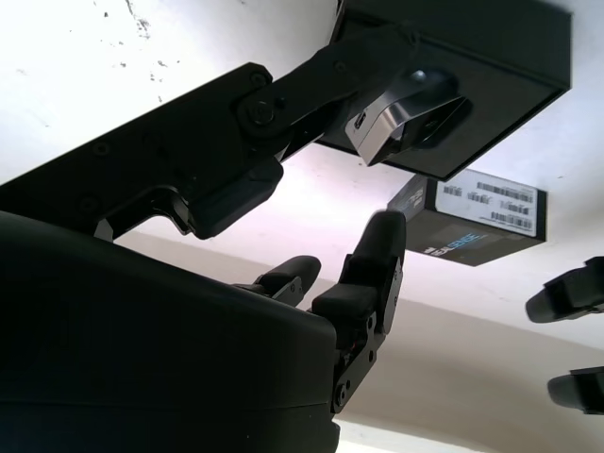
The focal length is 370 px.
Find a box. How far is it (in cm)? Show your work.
Pixel: (475, 219)
Edge pixels: (393, 198), (545, 236)
Size in pixels = √((545 − 393)² + (236 − 198)²) = 157 px
Actual size ≈ 11.3 cm
Depth = focal length × actual size / size in pixels = 370 × 11.3 / 157 = 26.6 cm
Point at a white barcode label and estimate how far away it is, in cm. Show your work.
Pixel: (485, 198)
Edge pixels: (438, 186), (536, 213)
Size in pixels = √((536 − 438)² + (213 − 186)²) = 102 px
Actual size ≈ 7.3 cm
Depth = focal length × actual size / size in pixels = 370 × 7.3 / 102 = 26.5 cm
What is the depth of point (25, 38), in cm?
23.6
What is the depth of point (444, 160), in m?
0.19
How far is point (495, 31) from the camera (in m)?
0.13
